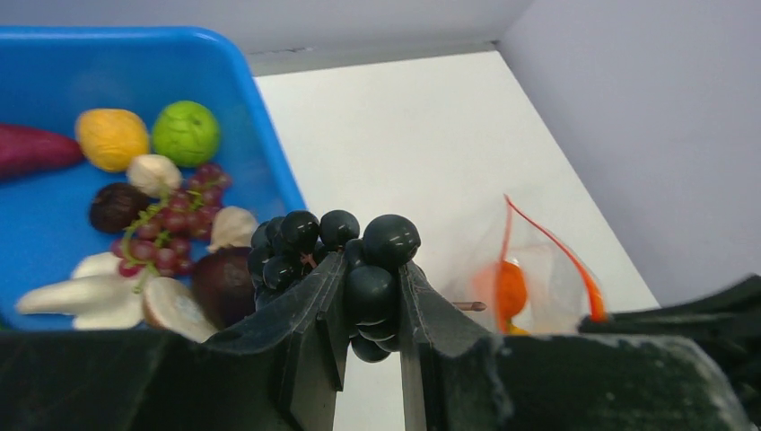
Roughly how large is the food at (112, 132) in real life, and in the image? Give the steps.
Physical size ≈ 6.1 cm
Edge pixels: (112, 109), (112, 171)
Size in the image = 171 − 109 = 62 px
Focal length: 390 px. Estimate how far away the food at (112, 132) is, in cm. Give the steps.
Distance from the camera = focal length × physical size / size in the image = 390 × 6.1 / 62 = 38.4 cm
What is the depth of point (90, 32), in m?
0.33
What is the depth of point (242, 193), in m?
0.42
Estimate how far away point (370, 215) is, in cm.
51.9
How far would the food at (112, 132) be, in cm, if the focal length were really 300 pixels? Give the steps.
Distance from the camera = focal length × physical size / size in the image = 300 × 6.1 / 62 = 29.5 cm
